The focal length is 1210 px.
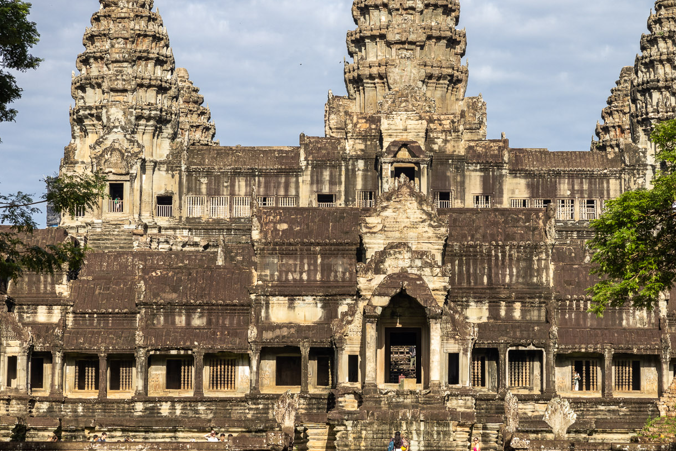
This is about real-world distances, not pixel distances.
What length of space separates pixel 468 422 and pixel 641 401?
10.6 m

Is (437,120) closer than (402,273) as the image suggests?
No

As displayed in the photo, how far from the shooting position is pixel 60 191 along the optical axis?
24271mm

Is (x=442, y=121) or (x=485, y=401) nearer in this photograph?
(x=485, y=401)

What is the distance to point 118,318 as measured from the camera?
57048 millimetres

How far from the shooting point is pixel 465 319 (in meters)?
51.1

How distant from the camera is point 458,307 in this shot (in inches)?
2129

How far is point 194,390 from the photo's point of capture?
179ft

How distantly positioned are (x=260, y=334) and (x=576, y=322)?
47.1ft

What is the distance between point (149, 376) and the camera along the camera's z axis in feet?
184

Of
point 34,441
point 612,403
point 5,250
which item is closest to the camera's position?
point 5,250

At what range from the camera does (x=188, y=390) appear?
56.0m

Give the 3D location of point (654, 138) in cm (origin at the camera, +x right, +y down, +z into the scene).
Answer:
(900, -246, 3406)

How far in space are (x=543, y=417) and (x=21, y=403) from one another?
2321cm

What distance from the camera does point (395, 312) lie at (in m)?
52.3

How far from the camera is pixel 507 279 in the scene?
181 ft

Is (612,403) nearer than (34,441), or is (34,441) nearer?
(34,441)

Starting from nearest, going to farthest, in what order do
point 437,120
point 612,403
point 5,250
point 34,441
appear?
1. point 5,250
2. point 34,441
3. point 612,403
4. point 437,120

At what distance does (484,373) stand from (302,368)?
27.1 feet

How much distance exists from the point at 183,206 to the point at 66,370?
74.8 feet

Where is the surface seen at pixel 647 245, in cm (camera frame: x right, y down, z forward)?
(827, 55, 3203)

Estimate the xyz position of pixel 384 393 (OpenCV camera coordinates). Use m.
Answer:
(1.85, 6.68, 48.47)

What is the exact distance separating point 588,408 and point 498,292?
6.55 metres
